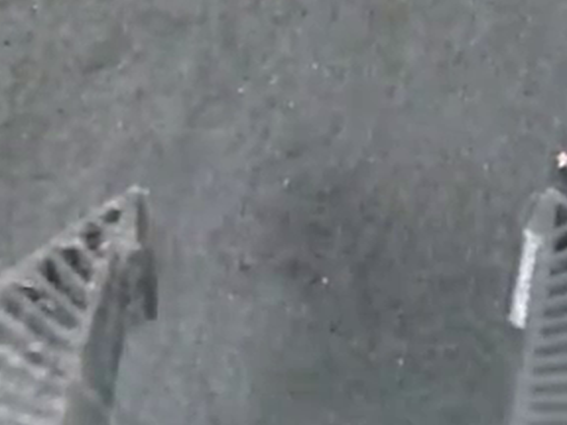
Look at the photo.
How far is point (65,101) away from point (445,91) in mm? Just the number. 68
What is the direct line distance between point (209,36) and point (566,60) in mm? Just the number. 63
Length of the straight line joining point (445,44) and point (170,366) in mm? Just the number. 73
